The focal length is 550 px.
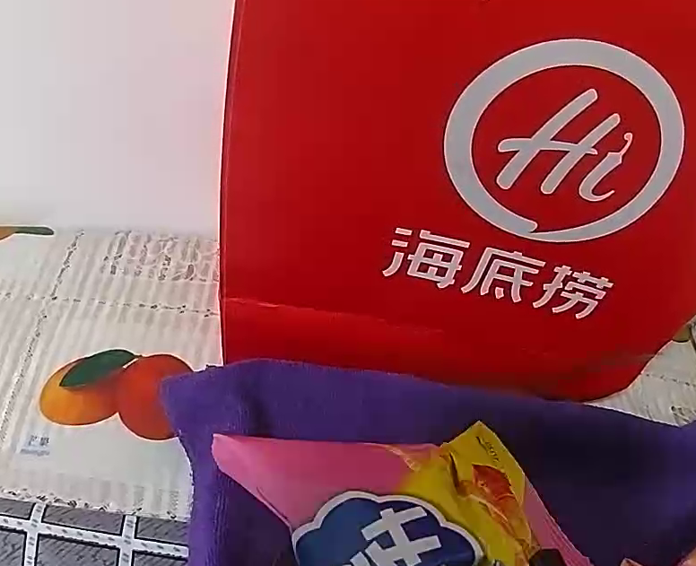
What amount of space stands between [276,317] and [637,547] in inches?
8.37

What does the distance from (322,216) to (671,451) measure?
217 mm

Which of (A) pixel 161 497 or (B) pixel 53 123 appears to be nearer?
(A) pixel 161 497

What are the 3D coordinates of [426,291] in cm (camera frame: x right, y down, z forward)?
(3.3, 0.3, 23.1)

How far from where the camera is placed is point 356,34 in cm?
15.3

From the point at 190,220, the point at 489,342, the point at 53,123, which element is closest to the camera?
the point at 489,342

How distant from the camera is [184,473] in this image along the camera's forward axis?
0.227 metres

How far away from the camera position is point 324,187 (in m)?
0.197

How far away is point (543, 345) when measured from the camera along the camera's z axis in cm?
24.8

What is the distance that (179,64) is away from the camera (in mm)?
271

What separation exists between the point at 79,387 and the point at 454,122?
0.209 m

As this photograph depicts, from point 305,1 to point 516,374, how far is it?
0.198 metres

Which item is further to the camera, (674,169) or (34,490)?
(34,490)

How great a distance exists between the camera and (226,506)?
0.186m

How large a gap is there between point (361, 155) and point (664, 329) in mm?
171

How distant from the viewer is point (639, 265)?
8.24 inches

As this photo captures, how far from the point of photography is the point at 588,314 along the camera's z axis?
0.232 m

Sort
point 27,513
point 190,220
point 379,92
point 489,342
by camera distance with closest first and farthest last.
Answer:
point 379,92
point 27,513
point 489,342
point 190,220

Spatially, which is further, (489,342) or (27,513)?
(489,342)

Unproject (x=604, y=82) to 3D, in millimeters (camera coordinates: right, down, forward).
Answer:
(77, -68, 155)

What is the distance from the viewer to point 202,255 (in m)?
0.330

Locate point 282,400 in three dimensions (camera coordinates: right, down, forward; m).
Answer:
(-0.028, 0.048, 0.223)

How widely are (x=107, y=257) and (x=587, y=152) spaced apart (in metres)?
0.267
